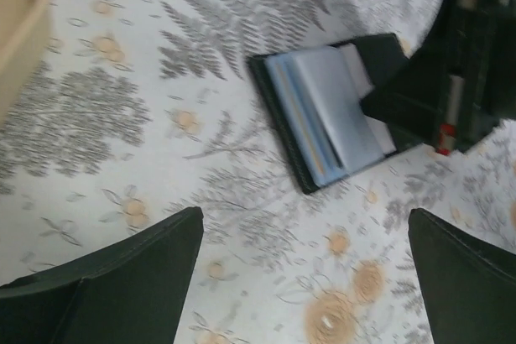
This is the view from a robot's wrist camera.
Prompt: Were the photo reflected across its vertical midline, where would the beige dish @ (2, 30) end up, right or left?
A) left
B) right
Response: B)

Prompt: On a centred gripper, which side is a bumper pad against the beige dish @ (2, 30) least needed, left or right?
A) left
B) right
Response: B)

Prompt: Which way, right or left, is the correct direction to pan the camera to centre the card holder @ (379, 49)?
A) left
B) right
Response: B)

